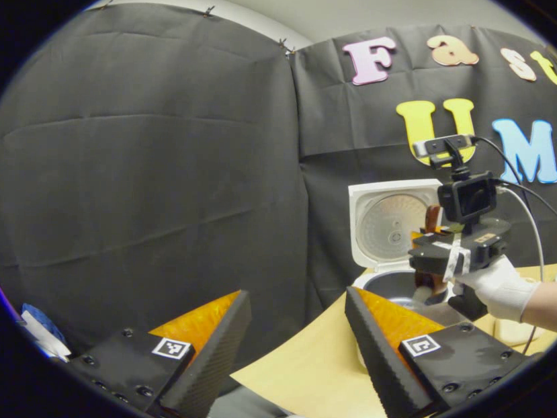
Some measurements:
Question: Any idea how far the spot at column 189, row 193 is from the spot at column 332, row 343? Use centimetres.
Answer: 69.0 centimetres

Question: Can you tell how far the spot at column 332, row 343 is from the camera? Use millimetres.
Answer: 445 millimetres

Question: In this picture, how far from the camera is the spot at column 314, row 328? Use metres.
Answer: 0.527 metres

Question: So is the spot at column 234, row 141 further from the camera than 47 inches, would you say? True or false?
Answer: False

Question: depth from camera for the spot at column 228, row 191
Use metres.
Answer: 0.812 metres

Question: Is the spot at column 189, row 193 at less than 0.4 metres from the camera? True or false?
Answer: False

